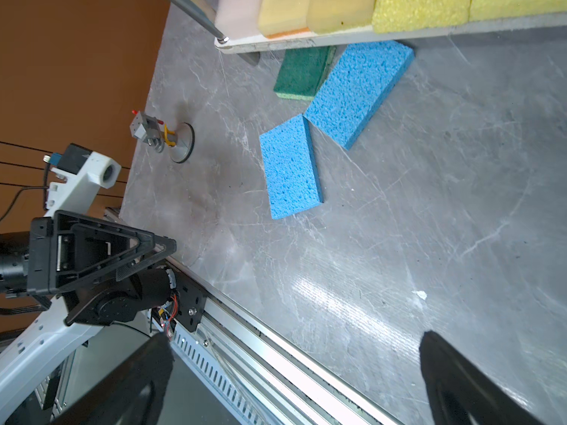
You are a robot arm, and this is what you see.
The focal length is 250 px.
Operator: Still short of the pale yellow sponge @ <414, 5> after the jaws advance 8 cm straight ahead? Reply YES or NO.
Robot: YES
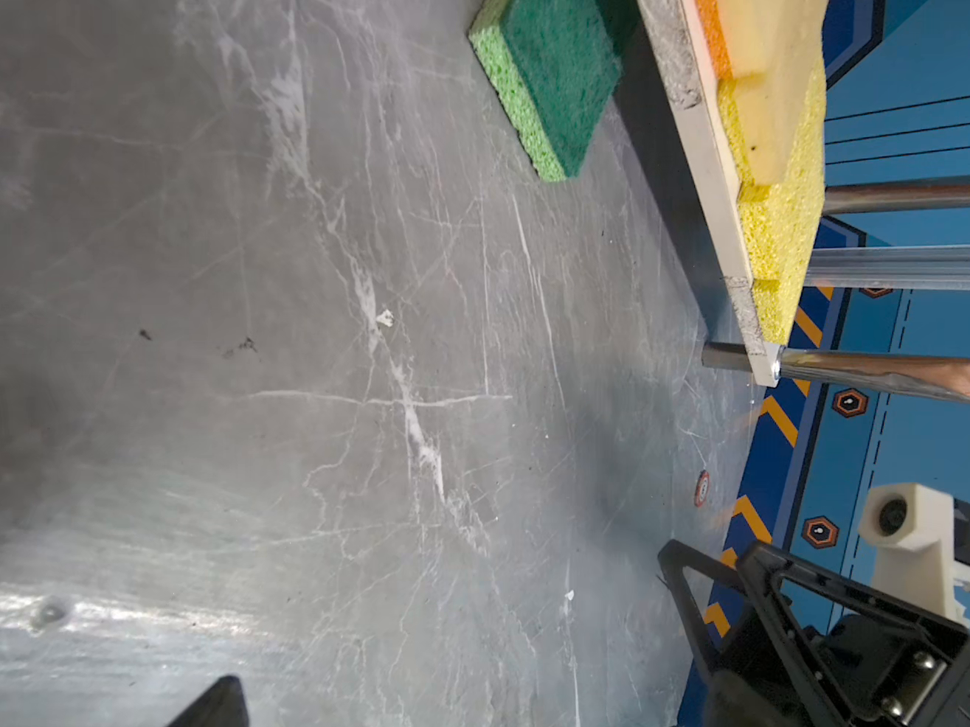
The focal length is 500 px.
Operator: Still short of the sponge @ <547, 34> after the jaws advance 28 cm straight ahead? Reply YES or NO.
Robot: NO
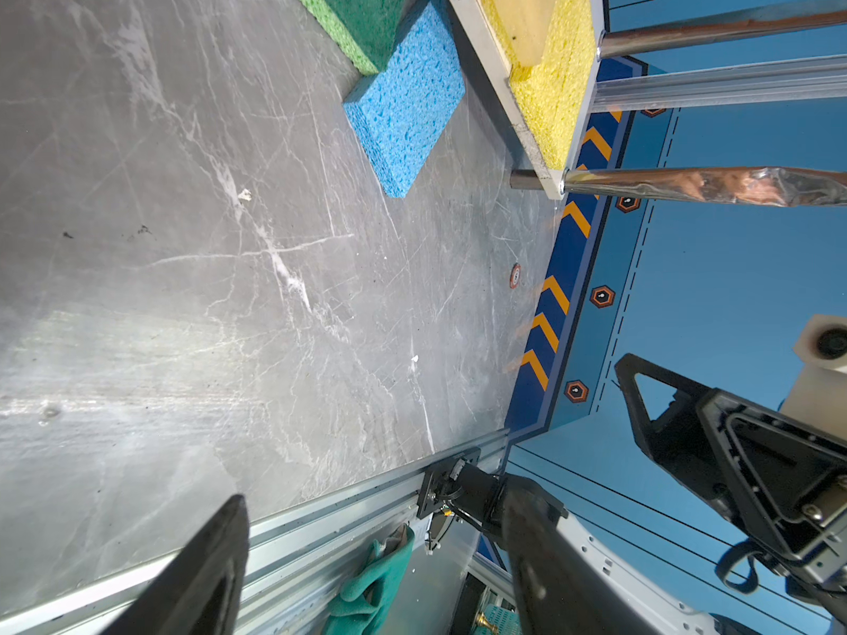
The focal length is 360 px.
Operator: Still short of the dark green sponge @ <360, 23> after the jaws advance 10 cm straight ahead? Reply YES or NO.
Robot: YES
